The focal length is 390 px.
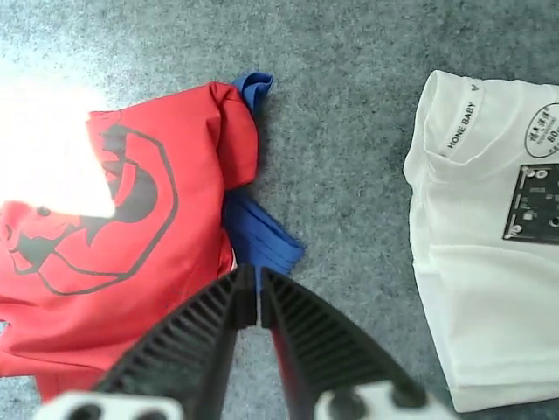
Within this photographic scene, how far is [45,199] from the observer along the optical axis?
0.875 ft

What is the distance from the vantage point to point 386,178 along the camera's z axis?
275mm

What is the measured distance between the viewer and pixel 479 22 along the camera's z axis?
0.881 feet

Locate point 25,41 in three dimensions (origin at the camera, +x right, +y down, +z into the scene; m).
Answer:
(-0.213, -0.143, 0.333)

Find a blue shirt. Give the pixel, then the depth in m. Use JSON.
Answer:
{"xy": [262, 241], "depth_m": 0.280}

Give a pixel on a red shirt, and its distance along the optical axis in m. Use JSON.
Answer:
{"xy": [130, 244], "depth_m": 0.247}

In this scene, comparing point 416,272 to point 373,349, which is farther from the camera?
point 416,272

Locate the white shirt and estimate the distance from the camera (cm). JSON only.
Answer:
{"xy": [489, 289], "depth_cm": 24.9}

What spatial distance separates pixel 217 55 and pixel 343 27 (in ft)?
0.32

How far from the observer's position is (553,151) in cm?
22.6

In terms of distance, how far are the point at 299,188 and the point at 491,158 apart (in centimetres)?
12.3

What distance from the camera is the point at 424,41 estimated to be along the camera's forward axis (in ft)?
0.90

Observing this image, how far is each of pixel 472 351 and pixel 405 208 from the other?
101 millimetres

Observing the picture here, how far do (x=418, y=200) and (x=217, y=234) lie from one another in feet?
0.43

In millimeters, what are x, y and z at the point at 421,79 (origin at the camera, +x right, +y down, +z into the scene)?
(99, -91, 273)

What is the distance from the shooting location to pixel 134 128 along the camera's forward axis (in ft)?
0.87

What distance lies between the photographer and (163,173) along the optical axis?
255mm

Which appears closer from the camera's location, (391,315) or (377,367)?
(377,367)

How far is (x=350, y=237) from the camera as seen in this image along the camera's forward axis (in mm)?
277

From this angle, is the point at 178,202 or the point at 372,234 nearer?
the point at 178,202
